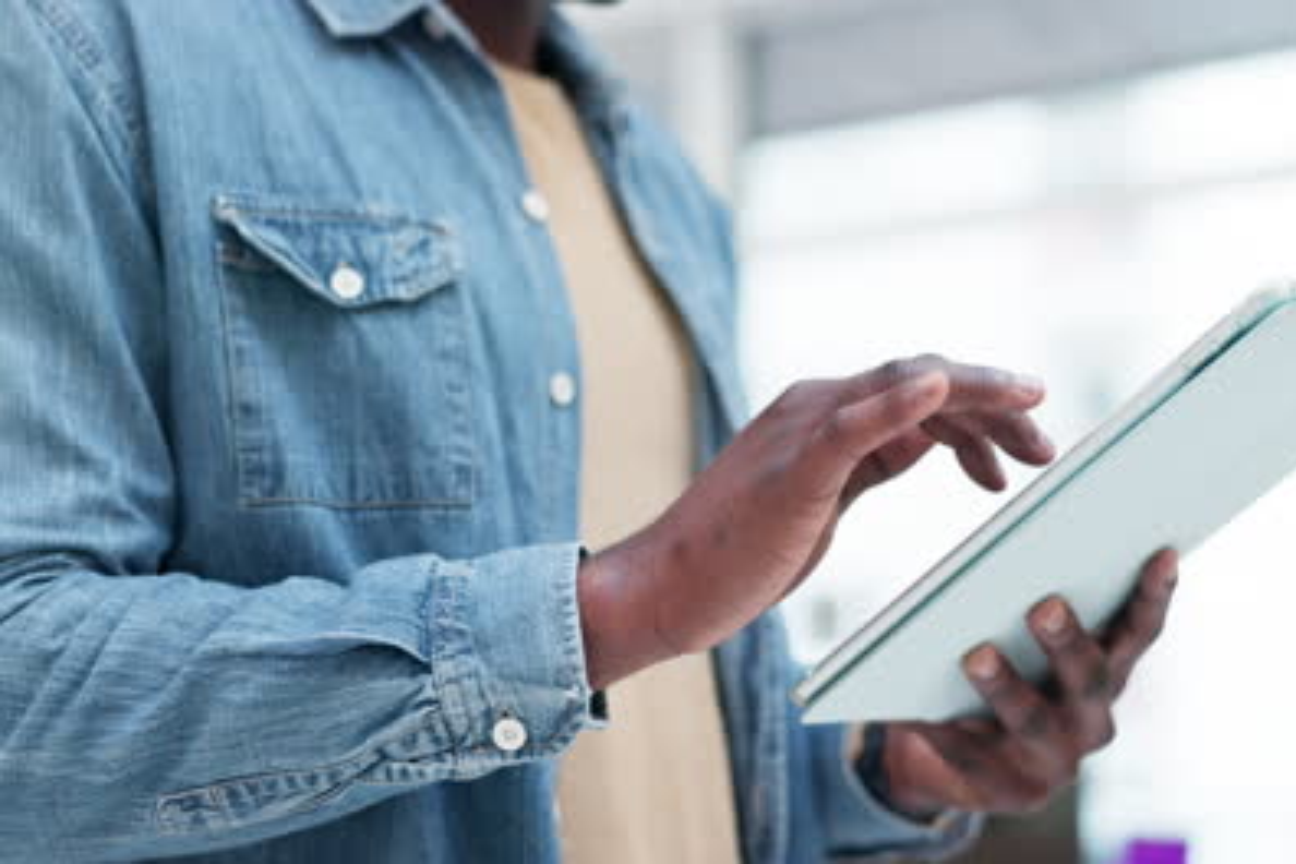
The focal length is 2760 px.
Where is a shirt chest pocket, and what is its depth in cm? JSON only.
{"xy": [345, 358], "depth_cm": 119.7}
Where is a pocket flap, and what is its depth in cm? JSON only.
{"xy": [342, 250], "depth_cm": 120.8}
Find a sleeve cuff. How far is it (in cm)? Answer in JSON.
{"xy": [512, 656], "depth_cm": 105.6}
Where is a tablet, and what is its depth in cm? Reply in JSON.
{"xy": [1120, 502], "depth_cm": 116.9}
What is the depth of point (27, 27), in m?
1.139
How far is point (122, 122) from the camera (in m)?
1.161
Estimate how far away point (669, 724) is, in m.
1.346
